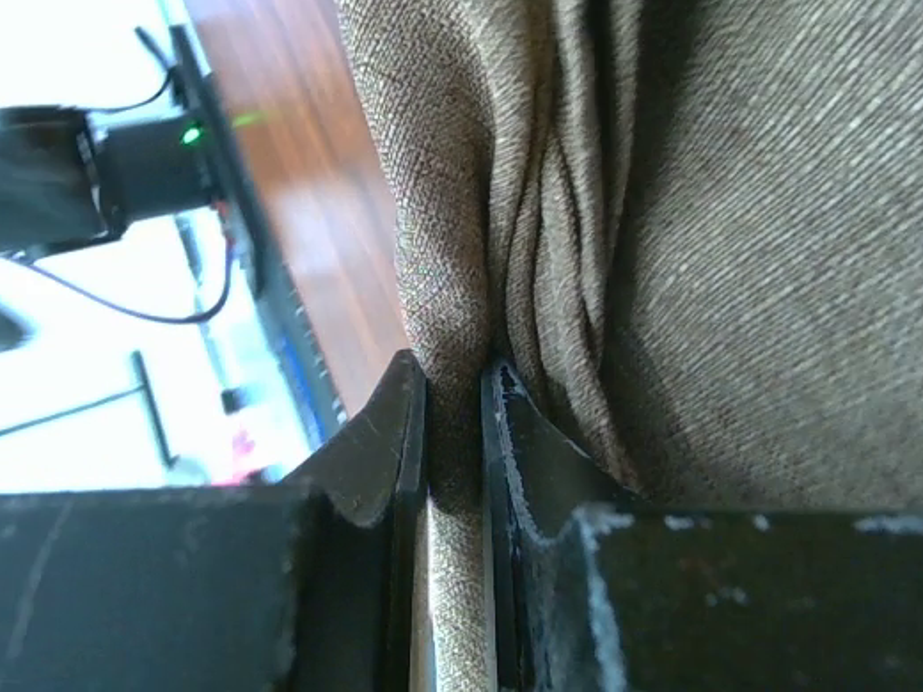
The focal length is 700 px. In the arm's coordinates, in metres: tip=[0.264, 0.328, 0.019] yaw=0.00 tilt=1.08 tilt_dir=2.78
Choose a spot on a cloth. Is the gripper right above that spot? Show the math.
Cloth: at (687, 89)
Going straight down, the gripper lands at: (516, 341)
Error right in the image ≈ 0.038 m
Error up in the image ≈ 0.067 m
Image right, in the arm's axes = (cos(yaw), sin(yaw)) = (cos(0.00), sin(0.00)) = (1.000, 0.000)
Image up, in the arm's axes = (-sin(yaw), cos(yaw)) = (0.000, 1.000)
Move = error right × image right + error up × image up = 0.038 × (1.000, 0.000) + 0.067 × (0.000, 1.000) = (0.038, 0.067) m
Goal = tip + move = (0.264, 0.328) + (0.038, 0.067) = (0.302, 0.395) m
Length of the move = √(0.038² + 0.067²) = 0.077 m
Lined up (within 0.02 m)? 0.077 ≥ 0.02, so no
